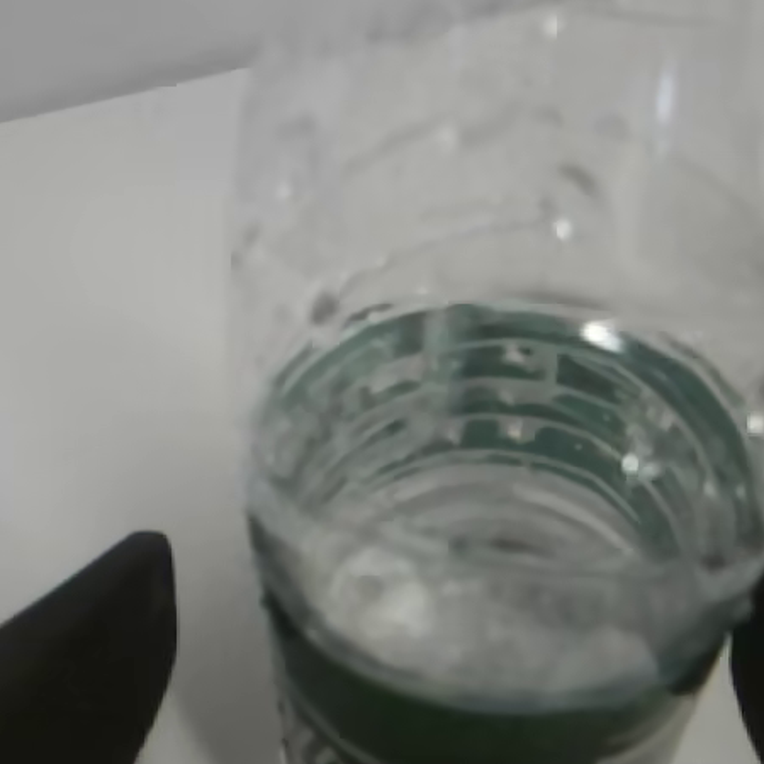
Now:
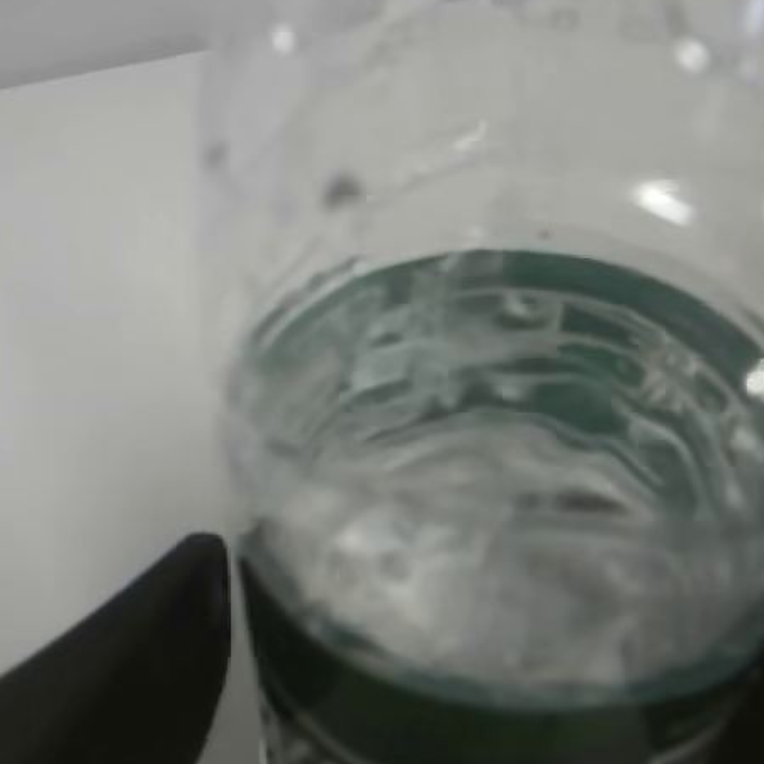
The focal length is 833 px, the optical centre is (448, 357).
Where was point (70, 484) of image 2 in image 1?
[38, 517]
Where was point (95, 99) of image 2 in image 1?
[65, 137]
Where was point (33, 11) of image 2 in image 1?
[2, 53]
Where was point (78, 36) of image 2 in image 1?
[48, 76]
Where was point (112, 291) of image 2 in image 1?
[80, 328]
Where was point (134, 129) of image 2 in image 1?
[103, 167]
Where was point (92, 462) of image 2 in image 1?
[59, 495]
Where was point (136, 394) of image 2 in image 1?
[102, 429]
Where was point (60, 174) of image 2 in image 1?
[30, 213]
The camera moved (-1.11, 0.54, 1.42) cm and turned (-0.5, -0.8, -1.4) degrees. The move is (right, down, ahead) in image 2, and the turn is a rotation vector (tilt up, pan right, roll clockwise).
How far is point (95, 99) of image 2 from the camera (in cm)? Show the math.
Match in image 1: (65, 137)
Lens distortion: small
With the camera's turn undone = (65, 137) rotated by (0.5, 0.8, 1.4) degrees = (84, 121)
Disparity in y = 121 - 99 = 22 px
Pixels from centre = 121 - 357 = -236 px
Depth = (focal length · move down - pixels from centre · move ahead) / disparity = (833 · 0.54 - (-236) · 1.42) / 22 = (449.82 - (-335.12)) / 22 = 784.94 / 22 = 35.7 cm
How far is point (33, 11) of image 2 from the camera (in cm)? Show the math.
Match in image 1: (2, 53)
Lens distortion: small
With the camera's turn undone = (2, 53) rotated by (0.5, 0.8, 1.4) degrees = (23, 36)
Disparity in y = 36 - 11 = 25 px
Pixels from centre = 36 - 357 = -321 px
Depth = (focal length · move down - pixels from centre · move ahead) / disparity = (833 · 0.54 - (-321) · 1.42) / 25 = (449.82 - (-455.82)) / 25 = 905.64 / 25 = 36.2 cm
